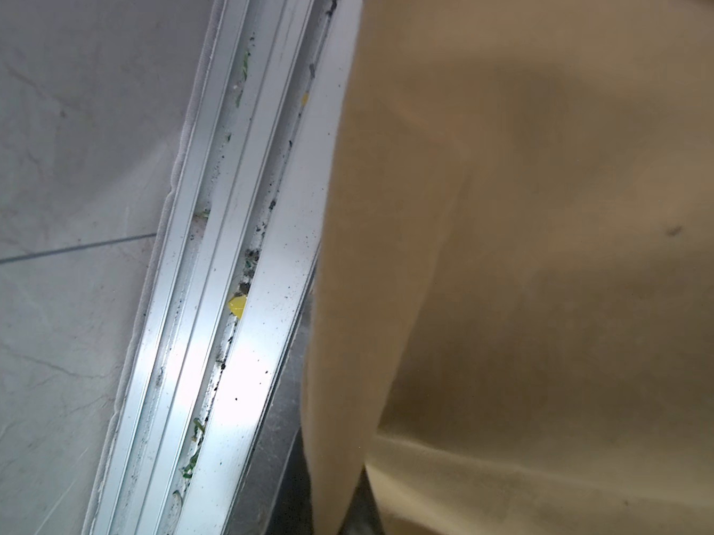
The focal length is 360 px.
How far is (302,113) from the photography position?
0.442 ft

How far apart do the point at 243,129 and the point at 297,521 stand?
0.418 ft

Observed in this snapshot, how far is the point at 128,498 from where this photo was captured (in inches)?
7.31

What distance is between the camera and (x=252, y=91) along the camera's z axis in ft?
0.454

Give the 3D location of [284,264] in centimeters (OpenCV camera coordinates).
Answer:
(-3.0, -0.2, 14.4)

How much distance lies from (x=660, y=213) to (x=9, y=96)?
6.26 inches

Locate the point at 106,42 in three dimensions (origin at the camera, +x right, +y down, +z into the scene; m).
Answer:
(-0.078, -0.066, 0.102)

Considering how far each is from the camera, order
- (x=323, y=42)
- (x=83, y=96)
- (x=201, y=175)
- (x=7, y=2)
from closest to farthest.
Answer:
(x=7, y=2) → (x=83, y=96) → (x=323, y=42) → (x=201, y=175)

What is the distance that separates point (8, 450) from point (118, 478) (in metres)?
0.070

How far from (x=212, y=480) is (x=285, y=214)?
0.121m

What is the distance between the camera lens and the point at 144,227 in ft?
0.500

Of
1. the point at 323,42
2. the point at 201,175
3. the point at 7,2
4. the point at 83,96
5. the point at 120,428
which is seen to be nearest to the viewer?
the point at 7,2

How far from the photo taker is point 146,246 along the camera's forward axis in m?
0.160

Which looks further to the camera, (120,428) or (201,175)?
(120,428)

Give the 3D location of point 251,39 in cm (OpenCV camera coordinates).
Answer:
(-4.2, -8.5, 13.5)

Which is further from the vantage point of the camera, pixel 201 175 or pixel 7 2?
pixel 201 175

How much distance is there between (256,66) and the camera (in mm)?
136

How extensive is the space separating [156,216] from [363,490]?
0.141 metres

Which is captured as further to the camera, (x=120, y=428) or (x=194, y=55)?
(x=120, y=428)

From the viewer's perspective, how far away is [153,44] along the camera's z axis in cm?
11.7

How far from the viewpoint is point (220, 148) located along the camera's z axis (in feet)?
0.478

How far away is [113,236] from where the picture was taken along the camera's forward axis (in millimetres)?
137
